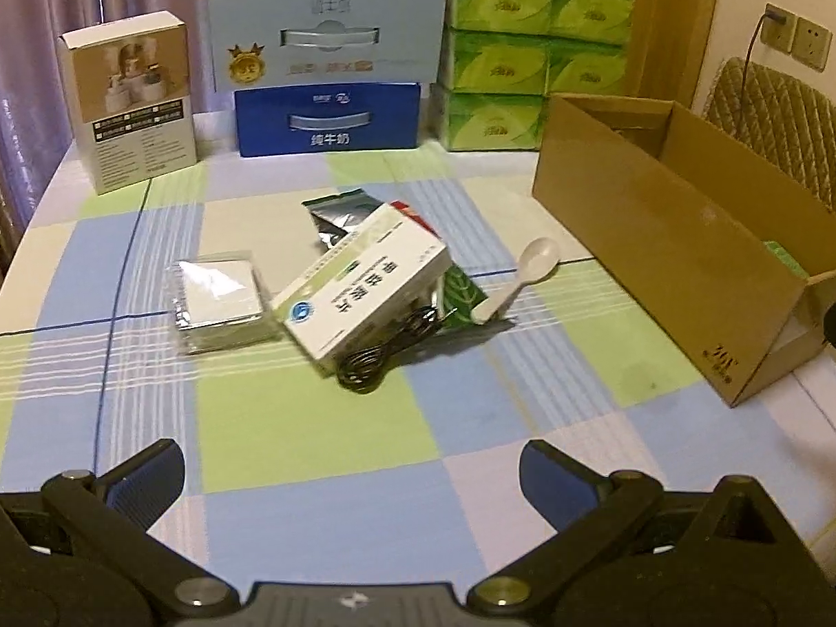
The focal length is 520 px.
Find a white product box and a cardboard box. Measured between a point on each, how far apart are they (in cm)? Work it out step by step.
White product box: at (378, 269), depth ≈ 36.5 cm
Cardboard box: at (673, 204), depth ≈ 35.8 cm
Offset in the image plane ≈ 25.3 cm
Depth offset = 36.5 - 35.8 = 0.7 cm
Distance = √(offset in the image plane² + depth offset²) = √(25.3² + 0.7²) = 25.3 cm
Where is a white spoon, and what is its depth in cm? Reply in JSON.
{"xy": [538, 257], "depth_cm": 46.4}
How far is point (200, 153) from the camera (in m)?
0.620
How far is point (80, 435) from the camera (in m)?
0.312
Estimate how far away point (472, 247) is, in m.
0.483
